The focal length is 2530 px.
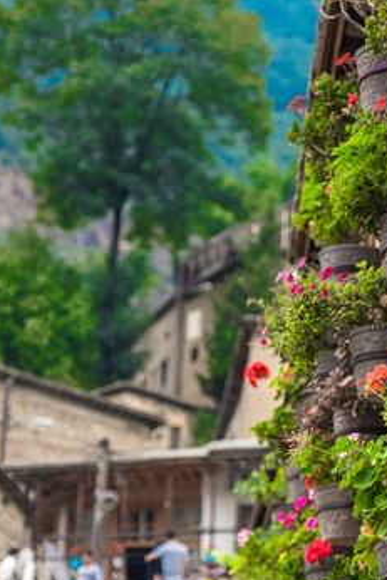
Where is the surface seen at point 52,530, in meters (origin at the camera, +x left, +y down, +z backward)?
(2.82, 4.81, -50.54)

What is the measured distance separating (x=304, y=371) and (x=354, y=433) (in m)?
1.49

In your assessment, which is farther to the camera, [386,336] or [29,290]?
[29,290]

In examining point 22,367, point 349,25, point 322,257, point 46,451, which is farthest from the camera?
point 22,367

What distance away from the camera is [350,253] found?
14.0 metres

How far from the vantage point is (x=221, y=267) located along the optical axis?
246 ft

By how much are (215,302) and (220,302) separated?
70 centimetres

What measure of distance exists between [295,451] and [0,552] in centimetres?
3558

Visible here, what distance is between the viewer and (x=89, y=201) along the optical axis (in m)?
79.7

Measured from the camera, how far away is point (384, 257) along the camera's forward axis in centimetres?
1098

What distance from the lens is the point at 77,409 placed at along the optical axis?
56.9 metres

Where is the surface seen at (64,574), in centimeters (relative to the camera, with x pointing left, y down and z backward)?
(255, 560, -4975)

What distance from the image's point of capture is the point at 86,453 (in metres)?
55.0

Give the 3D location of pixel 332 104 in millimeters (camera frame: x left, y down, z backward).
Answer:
(-816, -1086, -14850)

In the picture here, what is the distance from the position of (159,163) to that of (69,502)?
100ft

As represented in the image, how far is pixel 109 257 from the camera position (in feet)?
259

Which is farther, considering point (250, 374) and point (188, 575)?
point (188, 575)

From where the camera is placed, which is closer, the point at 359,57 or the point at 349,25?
the point at 359,57

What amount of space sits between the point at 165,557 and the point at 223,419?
1188cm

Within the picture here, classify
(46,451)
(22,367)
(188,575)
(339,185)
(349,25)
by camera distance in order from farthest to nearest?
1. (22,367)
2. (46,451)
3. (188,575)
4. (349,25)
5. (339,185)

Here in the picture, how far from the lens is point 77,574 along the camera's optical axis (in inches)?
1791

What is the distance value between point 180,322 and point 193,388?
2961mm

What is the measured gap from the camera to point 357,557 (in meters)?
12.1
